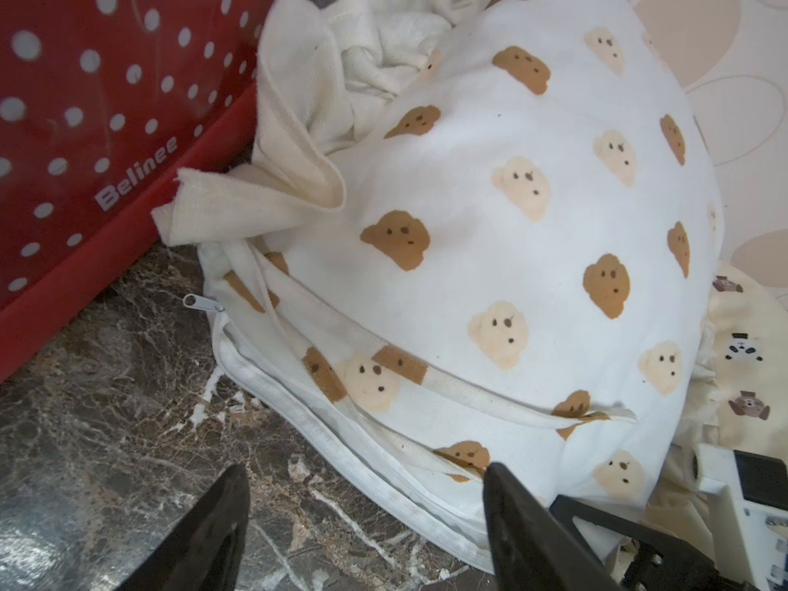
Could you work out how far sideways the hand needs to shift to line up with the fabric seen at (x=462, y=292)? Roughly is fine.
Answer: Right: 0.05 meters
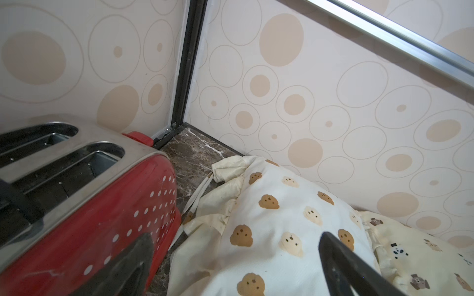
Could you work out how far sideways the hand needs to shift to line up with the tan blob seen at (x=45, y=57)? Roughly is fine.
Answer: Left: 0.23 meters
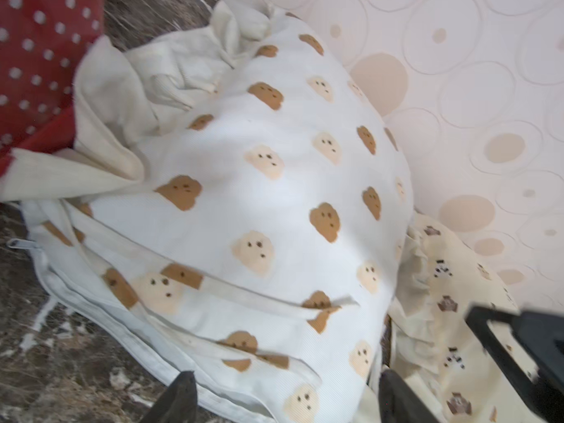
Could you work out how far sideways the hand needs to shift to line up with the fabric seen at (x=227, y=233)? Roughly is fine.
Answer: Left: 0.05 meters
